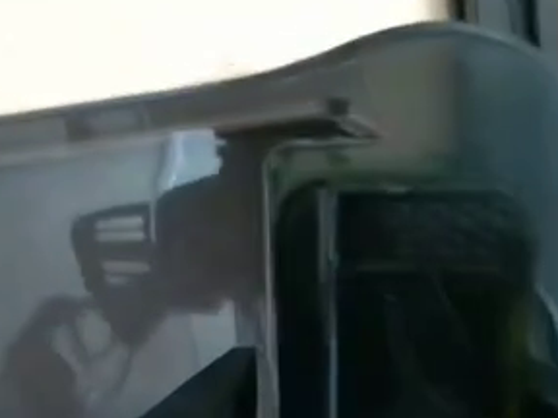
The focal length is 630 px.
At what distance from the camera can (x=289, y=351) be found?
8.2 cm

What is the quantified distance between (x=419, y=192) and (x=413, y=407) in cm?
2.7

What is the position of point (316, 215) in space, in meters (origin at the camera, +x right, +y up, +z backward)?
(0.005, -0.001, -0.078)

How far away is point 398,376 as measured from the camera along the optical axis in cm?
7.8

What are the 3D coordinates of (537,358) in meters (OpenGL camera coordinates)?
(0.034, -0.019, -0.079)

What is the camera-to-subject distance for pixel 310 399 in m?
0.080

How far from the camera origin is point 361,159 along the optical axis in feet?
0.267

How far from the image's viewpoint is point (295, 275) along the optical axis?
0.081m

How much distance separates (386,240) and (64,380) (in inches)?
4.41

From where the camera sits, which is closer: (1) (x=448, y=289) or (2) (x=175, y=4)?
(1) (x=448, y=289)

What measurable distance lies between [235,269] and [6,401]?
0.068 m

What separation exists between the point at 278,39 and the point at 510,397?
0.327ft

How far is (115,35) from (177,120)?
2.4 cm

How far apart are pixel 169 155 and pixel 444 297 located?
0.292ft

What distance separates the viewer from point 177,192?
0.495ft

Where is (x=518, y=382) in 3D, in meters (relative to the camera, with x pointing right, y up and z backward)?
(0.031, -0.022, -0.078)

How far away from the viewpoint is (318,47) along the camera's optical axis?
5.92 inches

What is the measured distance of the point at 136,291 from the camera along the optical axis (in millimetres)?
155

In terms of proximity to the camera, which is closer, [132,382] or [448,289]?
[448,289]

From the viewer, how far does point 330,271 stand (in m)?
0.078

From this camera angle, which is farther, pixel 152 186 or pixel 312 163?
pixel 152 186
